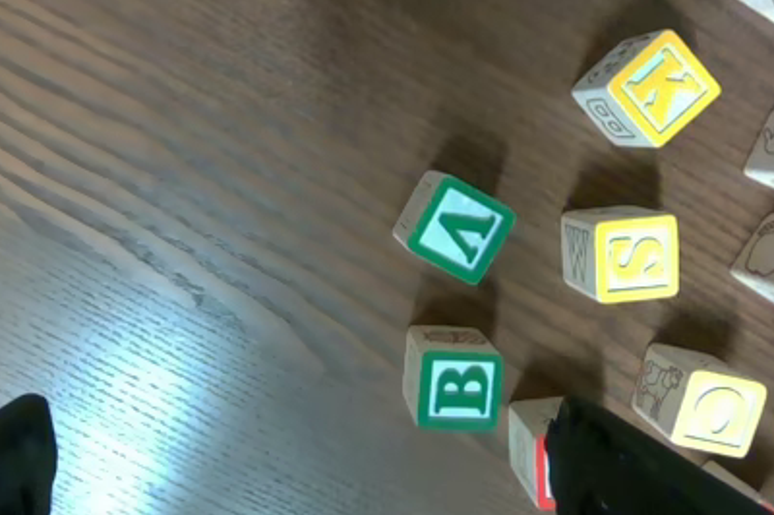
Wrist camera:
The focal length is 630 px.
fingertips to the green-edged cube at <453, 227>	14.2 cm.
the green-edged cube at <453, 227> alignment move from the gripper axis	Right: 5.6 cm, down: 3.1 cm.
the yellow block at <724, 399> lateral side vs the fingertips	Right.
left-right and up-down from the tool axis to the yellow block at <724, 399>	Right: 15.9 cm, down: 9.3 cm.
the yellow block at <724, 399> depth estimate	23.1 cm.
